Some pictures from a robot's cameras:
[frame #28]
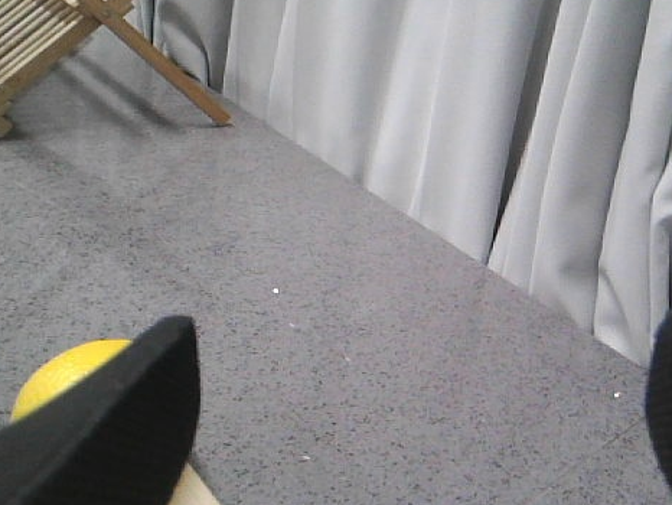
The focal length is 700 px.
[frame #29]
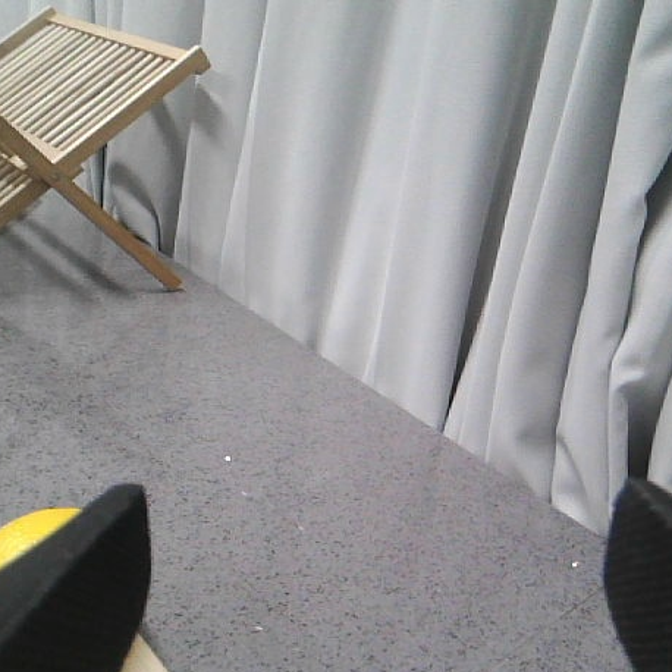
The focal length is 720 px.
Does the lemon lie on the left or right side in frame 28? left
